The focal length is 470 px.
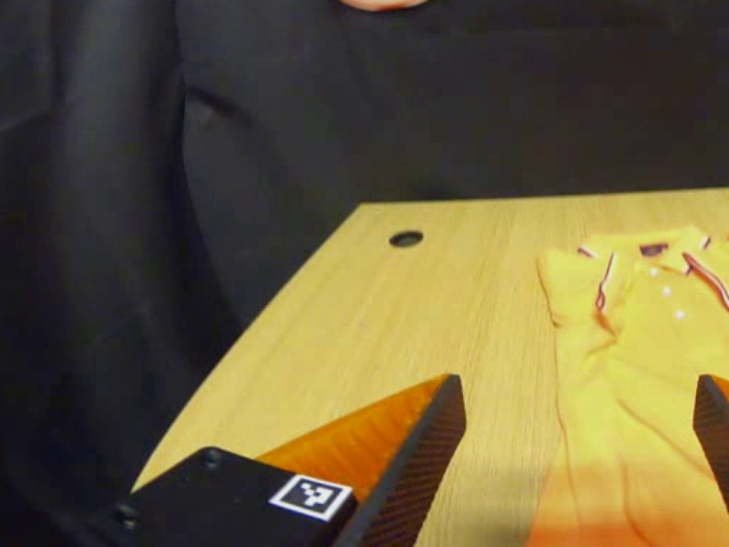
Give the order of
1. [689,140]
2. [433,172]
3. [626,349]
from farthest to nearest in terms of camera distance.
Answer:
1. [433,172]
2. [689,140]
3. [626,349]

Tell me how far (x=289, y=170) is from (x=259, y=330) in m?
0.402

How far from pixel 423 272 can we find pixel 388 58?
1.286 ft

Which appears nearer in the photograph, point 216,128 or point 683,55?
point 683,55

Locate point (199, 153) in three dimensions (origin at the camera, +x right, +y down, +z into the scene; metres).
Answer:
(-0.368, -0.247, 0.903)

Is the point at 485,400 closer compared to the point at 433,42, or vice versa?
the point at 485,400

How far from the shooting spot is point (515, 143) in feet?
2.298

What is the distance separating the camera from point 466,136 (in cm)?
72.3

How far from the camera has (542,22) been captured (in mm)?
551

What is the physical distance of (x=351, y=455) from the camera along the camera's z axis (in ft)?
0.367

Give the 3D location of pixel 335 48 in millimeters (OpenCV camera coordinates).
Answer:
(-81, -410, 701)

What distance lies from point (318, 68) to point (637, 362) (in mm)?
700

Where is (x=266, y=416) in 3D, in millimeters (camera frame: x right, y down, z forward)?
(-117, 168, 464)

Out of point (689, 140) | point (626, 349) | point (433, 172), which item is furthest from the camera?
point (433, 172)

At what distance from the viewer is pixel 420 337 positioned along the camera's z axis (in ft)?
1.696

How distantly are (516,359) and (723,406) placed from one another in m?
0.353

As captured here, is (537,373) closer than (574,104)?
Yes

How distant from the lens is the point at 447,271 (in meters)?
0.624

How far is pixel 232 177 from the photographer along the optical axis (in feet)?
3.015

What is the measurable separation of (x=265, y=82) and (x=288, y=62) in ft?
0.209

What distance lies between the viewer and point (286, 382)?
50.8cm

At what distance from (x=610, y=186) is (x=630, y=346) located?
426 mm

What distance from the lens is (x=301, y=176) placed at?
877mm
